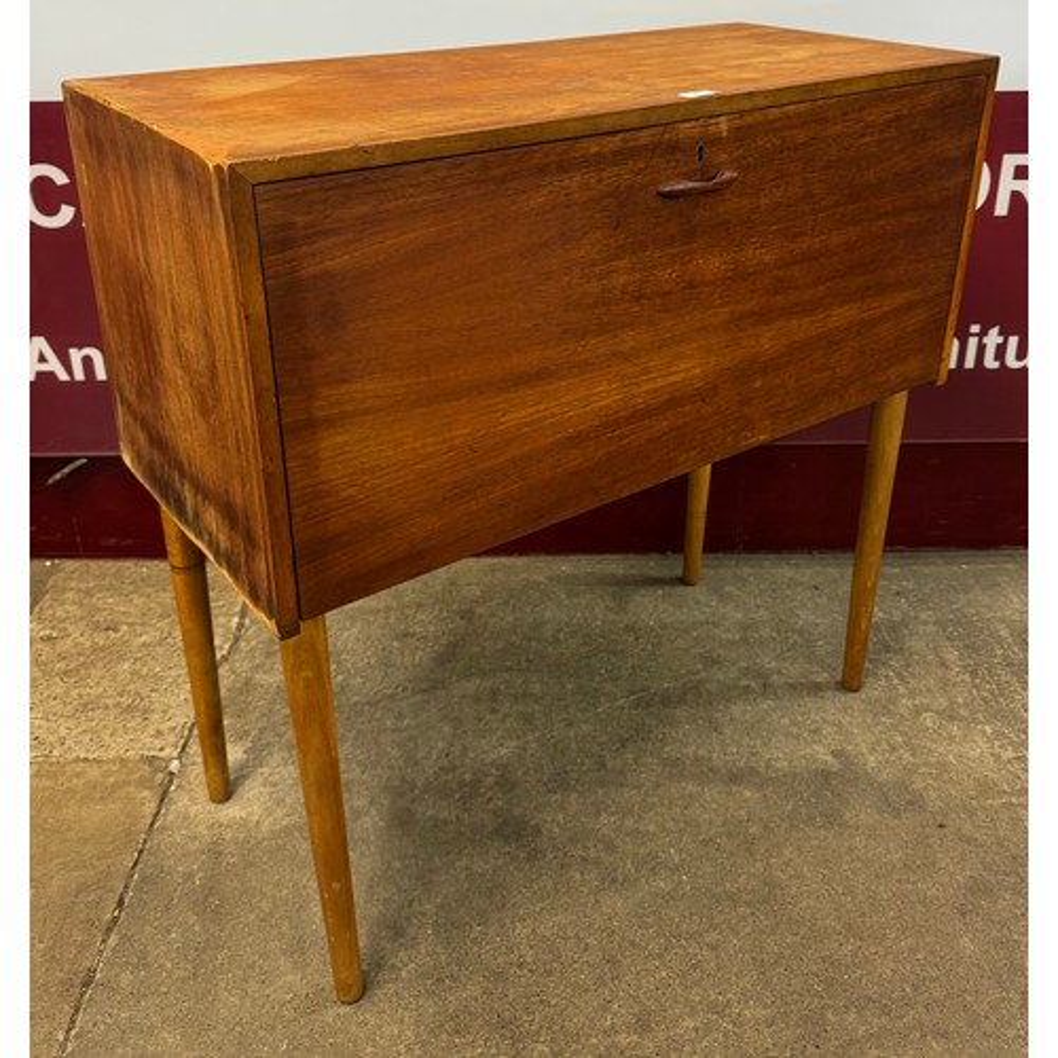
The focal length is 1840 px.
Input: Could you estimate how far the spot at pixel (934, 686) is from the camera? (Unit: feet) Just the number.
Output: 8.6
Input: Please identify which of the cabinet side panel near (176, 341) and the white letter on red sign near (56, 180) is nearest the camera.
Output: cabinet side panel
Input: The tapered wooden leg near (322, 796) vs the spot at pixel (60, 365), which is nearer the lens?
Output: tapered wooden leg near (322, 796)
Input: depth check: the teak cabinet near (506, 303) vs the spot at pixel (70, 832), which is farther
Output: spot at pixel (70, 832)
Input: The tapered wooden leg near (322, 796) to the white letter on red sign near (56, 180), how far? (Unit: feet) Just the number.
Output: 3.8
Input: Camera-to-spot at pixel (549, 650) range? (Unit: feet) Just the number.
Output: 8.9
Input: Estimate, in the real 3D scene, the distance from the teak cabinet near (506, 303) to the cabinet side panel near (176, 341). (Unit: feet) Just the number.
Output: 1.1
